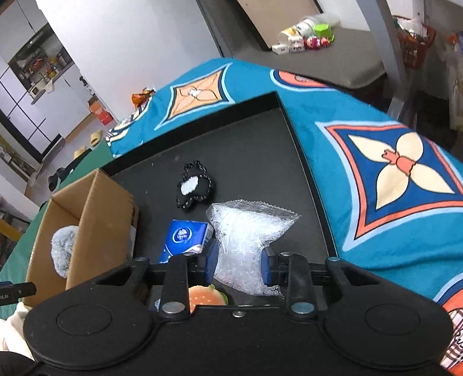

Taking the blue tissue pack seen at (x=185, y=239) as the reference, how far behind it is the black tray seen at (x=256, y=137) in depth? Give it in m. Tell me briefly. About 0.076 m.
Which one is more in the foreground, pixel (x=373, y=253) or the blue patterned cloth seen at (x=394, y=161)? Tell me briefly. Pixel (x=373, y=253) is the nearer one.
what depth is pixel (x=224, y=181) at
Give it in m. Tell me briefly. 0.284 m.
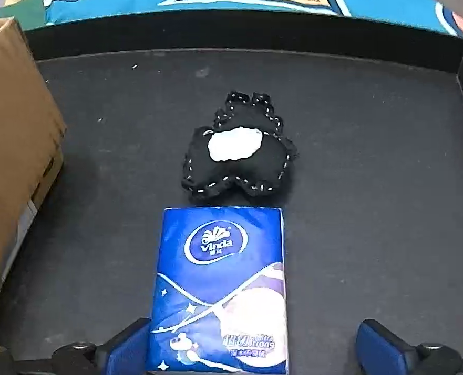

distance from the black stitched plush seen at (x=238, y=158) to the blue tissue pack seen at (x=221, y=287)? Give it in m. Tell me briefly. About 0.072 m apart.
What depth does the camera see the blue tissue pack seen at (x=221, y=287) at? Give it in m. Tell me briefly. Estimated at 0.127 m.
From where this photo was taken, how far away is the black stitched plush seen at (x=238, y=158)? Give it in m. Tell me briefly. Roughly 0.182 m.
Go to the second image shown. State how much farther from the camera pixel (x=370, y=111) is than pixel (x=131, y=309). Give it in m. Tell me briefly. Something like 0.066 m.
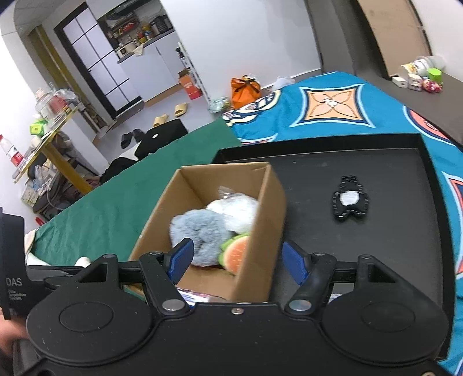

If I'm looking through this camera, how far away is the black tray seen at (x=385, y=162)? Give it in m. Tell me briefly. It's 0.295 m away.
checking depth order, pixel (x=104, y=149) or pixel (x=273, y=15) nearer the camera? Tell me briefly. Pixel (x=273, y=15) is nearer the lens.
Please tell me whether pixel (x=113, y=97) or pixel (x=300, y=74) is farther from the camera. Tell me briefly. pixel (x=113, y=97)
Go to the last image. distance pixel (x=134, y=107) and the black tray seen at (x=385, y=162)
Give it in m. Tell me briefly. Around 3.147 m.
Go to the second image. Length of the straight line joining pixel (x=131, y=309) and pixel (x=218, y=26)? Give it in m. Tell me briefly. I get 0.203 m.
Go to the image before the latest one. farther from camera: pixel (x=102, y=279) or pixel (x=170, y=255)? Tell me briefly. I think pixel (x=102, y=279).
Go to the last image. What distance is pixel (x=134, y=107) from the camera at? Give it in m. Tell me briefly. Maybe 2.672 m.
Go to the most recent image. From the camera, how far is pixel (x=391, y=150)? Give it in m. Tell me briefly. Its depth is about 0.301 m.
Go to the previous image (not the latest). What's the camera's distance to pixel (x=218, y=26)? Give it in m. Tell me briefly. 0.267 m, roughly.
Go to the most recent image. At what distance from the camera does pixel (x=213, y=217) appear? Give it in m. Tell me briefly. Roughly 0.272 m.
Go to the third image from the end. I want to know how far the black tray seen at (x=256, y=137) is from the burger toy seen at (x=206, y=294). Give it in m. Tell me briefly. About 0.215 m, straight-line.
